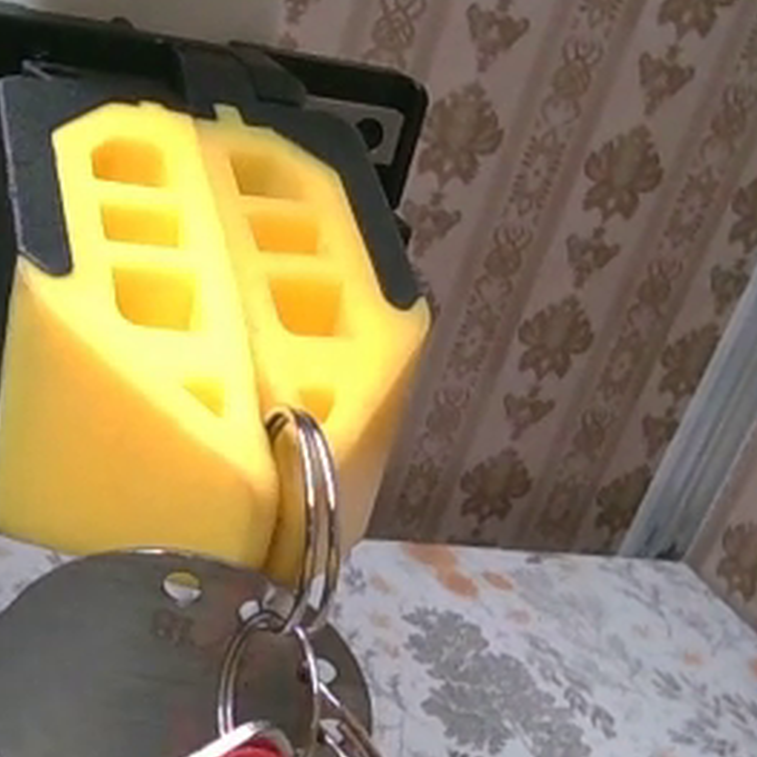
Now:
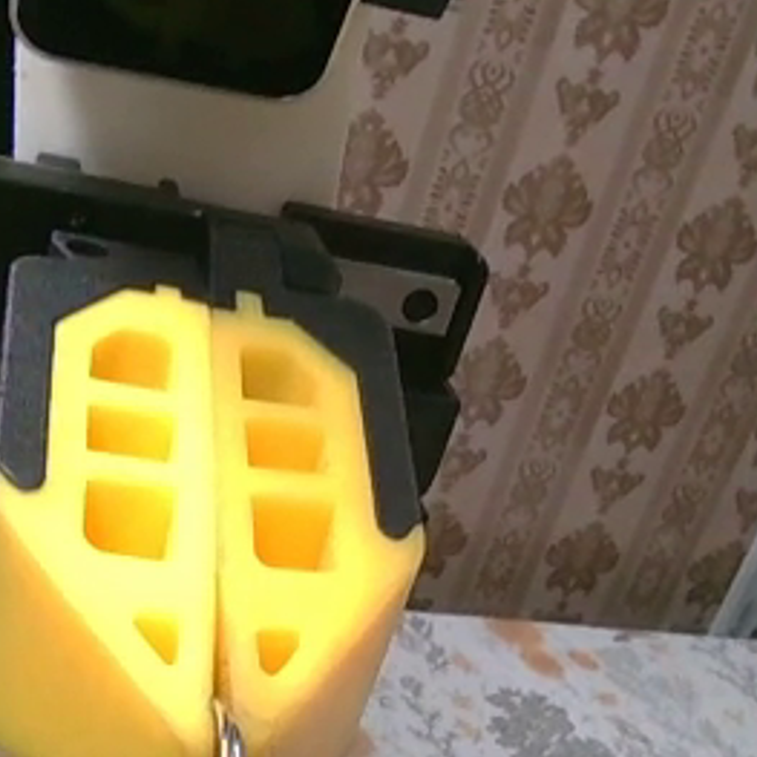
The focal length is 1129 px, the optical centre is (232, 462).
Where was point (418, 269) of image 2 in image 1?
moved
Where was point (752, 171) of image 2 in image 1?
[656, 100]
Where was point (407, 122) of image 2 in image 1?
[320, 47]
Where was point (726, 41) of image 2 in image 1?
out of view
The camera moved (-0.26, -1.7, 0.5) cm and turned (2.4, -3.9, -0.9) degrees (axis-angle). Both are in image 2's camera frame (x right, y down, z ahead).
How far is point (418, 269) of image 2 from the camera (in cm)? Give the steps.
In image 1: it moved, so can't triangulate
Depth by eye ≈ 18.2 cm
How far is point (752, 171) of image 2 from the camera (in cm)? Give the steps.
In image 1: (656, 100)
Lens distortion: small
With the camera's turn undone = (656, 100) rotated by (-2.4, 3.9, 0.9) degrees = (746, 149)
Shift in y = 149 - 171 = -22 px
Pixels from centre = 149 - 462 = -313 px
Depth = (focal length · move down - pixels from centre · move ahead) / shift = (1129 · (-1.7) - (-313) · 0.5) / (-22) = (-1919.3 - (-156.5)) / (-22) = -1762.8 / (-22) = 80.1 cm
